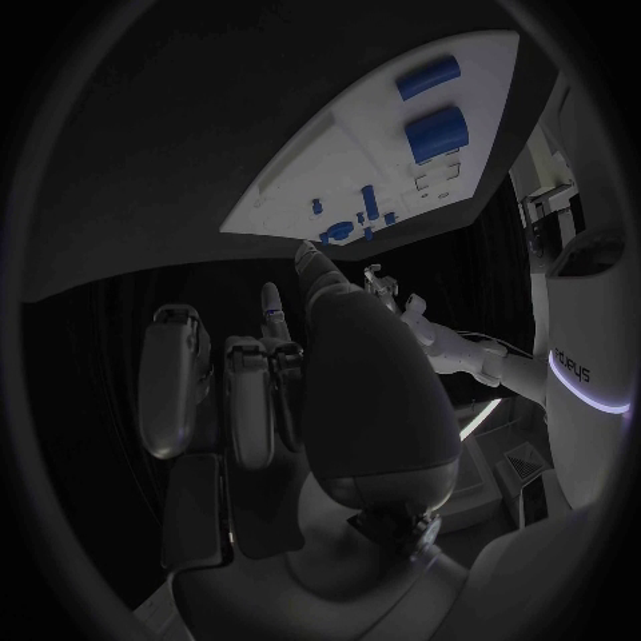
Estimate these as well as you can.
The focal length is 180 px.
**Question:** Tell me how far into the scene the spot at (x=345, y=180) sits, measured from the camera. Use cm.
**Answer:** around 19.6 centimetres

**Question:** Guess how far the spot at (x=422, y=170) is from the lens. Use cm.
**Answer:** around 18.1 centimetres

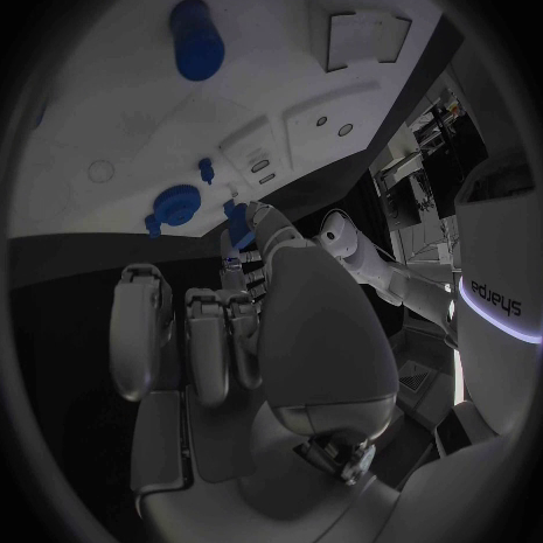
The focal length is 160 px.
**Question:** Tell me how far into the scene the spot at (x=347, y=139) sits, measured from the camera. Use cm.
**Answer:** around 18.7 centimetres

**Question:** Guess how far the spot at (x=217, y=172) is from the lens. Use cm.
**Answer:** around 16.6 centimetres

